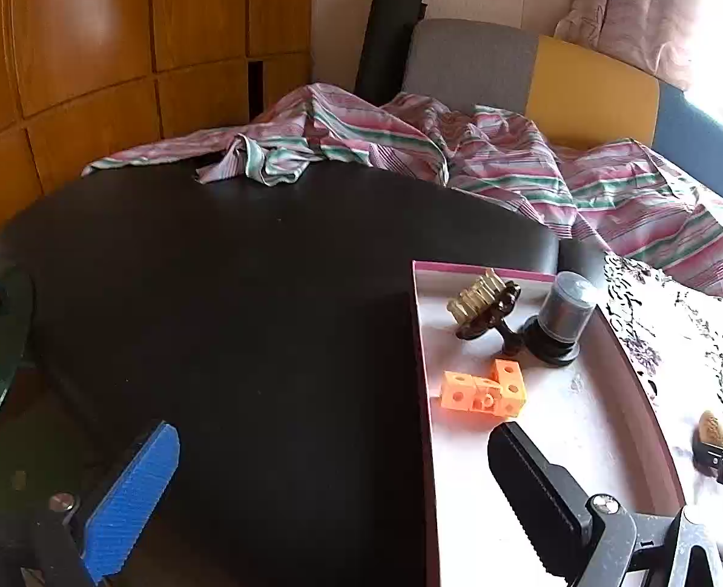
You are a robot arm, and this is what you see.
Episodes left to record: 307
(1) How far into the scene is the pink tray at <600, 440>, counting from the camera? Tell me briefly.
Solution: Looks like 22.8 centimetres.
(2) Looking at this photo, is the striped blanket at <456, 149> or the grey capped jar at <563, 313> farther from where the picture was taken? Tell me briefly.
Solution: The more distant is the striped blanket.
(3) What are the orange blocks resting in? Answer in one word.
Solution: Tray
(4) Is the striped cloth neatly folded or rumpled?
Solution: Rumpled and spread out
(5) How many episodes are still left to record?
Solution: There are 307 episodes left to record.
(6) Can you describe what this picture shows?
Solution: A gripper reaches over a dark surface beside a shallow pink-edged tray holding a few small objects, with a striped cloth and a padded grey, yellow and blue backrest behind.
